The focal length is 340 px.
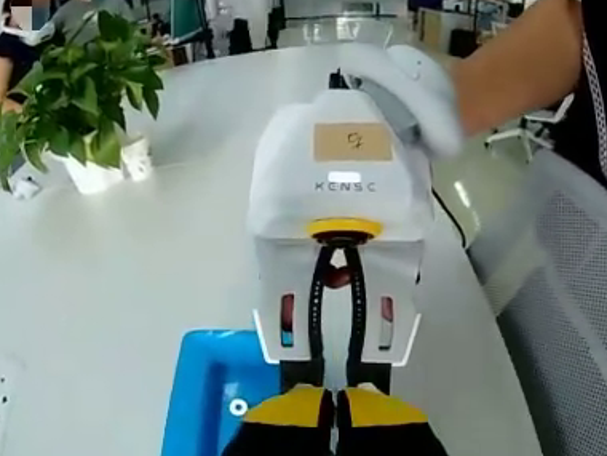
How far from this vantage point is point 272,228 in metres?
0.12

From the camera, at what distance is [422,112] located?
0.10 m

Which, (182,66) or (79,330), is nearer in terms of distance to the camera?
(79,330)

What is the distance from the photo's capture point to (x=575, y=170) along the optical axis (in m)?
0.25

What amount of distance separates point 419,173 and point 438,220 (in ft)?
1.11

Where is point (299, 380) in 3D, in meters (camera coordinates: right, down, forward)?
(-0.003, 0.075, 0.154)

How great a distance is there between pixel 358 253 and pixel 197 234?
340 mm

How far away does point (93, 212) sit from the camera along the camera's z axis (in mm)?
537

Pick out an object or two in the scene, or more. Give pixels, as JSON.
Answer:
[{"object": "washer", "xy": [238, 408]}]

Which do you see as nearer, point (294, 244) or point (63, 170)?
point (294, 244)

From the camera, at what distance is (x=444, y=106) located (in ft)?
0.34

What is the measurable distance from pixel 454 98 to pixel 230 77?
1190mm

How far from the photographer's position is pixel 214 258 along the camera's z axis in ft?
1.36

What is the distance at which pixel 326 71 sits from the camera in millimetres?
1061

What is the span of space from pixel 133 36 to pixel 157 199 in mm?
299

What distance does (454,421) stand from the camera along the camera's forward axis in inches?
9.07

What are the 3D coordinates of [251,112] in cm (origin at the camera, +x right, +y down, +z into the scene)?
(-13.3, -28.7, 80.1)

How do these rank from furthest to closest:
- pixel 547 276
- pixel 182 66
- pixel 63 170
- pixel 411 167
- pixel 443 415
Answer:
pixel 182 66 → pixel 63 170 → pixel 547 276 → pixel 443 415 → pixel 411 167
